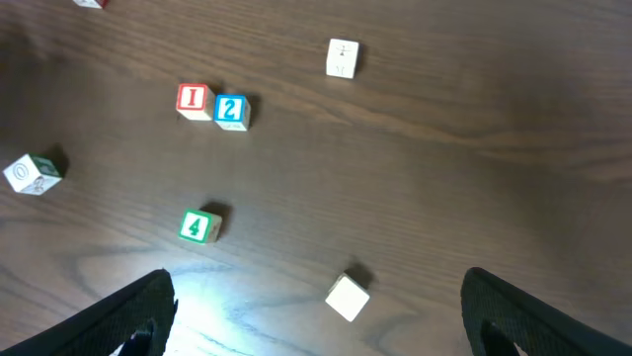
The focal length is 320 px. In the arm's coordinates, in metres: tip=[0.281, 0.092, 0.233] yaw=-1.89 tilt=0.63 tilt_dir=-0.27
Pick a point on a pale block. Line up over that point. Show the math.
Pale block: pixel (343, 48)
Spot straight below the gripper: (322, 258)
Gap right in the image ~ 0.023 m
Gap up in the image ~ 0.217 m
Image right, in the arm's axes = (cos(yaw), sin(yaw)) = (cos(-1.89), sin(-1.89)) = (-0.314, -0.949)
Image up, in the arm's axes = (-sin(yaw), cos(yaw)) = (0.949, -0.314)
Move = gap right * image right + gap up * image up = 0.023 * (-0.314, -0.949) + 0.217 * (0.949, -0.314) = (0.199, -0.090) m
Goal = tip + move = (0.281, 0.092) + (0.199, -0.090) = (0.480, 0.002) m
Length of the move = sqrt(0.199**2 + (-0.090)**2) = 0.218 m
Lined up to begin with (within 0.02 m)? 0.218 >= 0.02, so no
